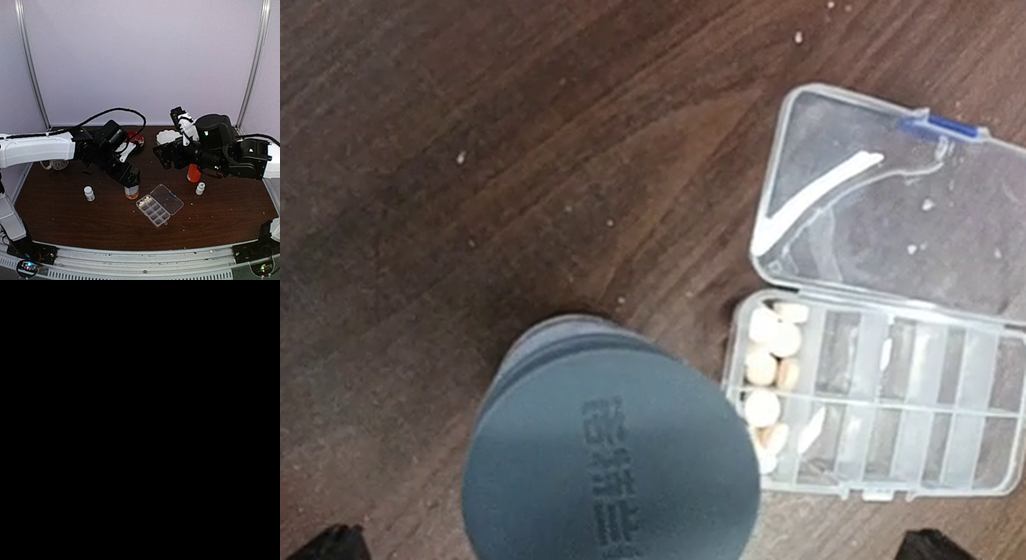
farther one between the spot at <837, 226> and the grey-capped amber bottle located at <611, 475>:
the spot at <837, 226>
the spot at <553, 72> range from camera:
207 millimeters
the spot at <553, 72>–the grey-capped amber bottle located at <611, 475> distance:
149 millimeters
dist the spot at <310, 38> to the spot at <769, 167>:
165 millimeters
the spot at <837, 226> / the spot at <387, 508> distance:
180 millimeters
